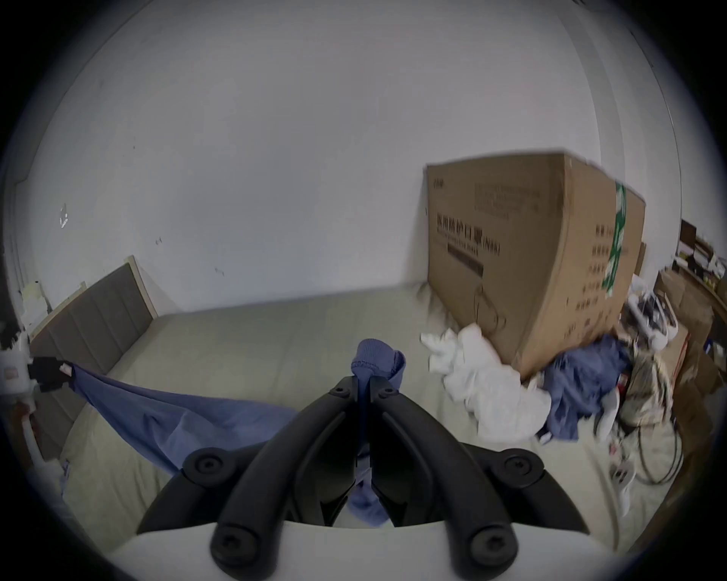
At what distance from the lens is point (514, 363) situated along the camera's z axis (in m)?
0.369

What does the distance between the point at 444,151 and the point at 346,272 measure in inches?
25.56

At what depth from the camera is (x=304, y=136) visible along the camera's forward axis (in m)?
0.636

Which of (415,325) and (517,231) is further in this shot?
(415,325)

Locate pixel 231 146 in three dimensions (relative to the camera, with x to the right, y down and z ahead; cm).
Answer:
(-50.9, -56.4, 60.8)

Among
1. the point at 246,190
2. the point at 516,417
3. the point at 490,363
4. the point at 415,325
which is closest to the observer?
the point at 516,417

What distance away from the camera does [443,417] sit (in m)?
0.360

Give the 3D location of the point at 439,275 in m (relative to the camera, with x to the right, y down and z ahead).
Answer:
(0.287, -0.060, 0.780)

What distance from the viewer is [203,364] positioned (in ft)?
1.743

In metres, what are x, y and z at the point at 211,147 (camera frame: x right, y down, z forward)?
(-0.609, -0.576, 0.592)

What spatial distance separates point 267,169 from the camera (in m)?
0.676

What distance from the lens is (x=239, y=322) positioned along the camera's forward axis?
741 mm

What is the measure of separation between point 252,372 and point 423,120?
103.1 cm

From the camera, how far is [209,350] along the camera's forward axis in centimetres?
59.2

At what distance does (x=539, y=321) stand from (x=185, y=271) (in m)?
1.291

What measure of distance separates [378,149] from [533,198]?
0.602m

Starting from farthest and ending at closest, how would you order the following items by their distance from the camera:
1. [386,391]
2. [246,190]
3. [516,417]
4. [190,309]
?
[190,309], [246,190], [516,417], [386,391]

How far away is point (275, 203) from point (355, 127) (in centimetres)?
41.6

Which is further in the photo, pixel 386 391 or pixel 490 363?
pixel 490 363

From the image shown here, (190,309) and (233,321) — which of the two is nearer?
(233,321)

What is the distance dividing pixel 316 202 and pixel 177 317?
0.897 m

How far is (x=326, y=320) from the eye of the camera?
0.719 m

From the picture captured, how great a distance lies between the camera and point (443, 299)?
760 millimetres
